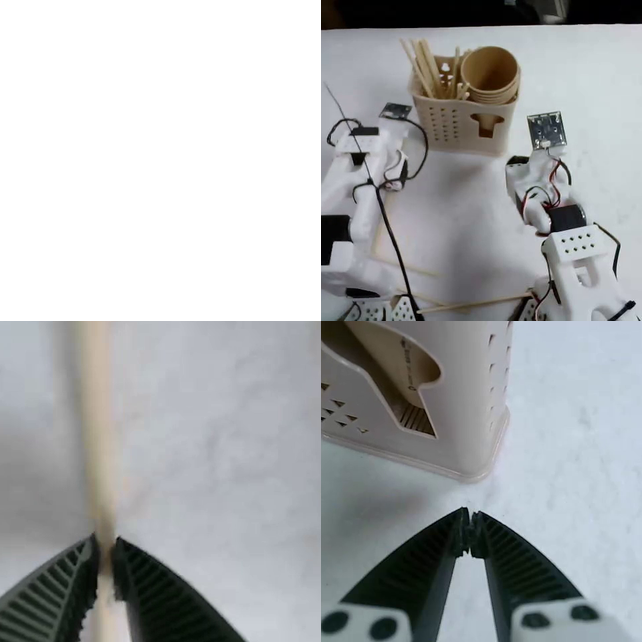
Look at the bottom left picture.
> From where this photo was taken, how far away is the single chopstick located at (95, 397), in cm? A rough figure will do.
11 cm
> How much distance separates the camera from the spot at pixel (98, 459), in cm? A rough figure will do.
11 cm
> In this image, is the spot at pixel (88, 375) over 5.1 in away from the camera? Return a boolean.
false
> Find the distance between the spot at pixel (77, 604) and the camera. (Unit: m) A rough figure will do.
0.10 m
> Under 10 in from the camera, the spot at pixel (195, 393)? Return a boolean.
true
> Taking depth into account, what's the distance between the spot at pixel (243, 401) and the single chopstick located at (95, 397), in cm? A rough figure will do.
4 cm
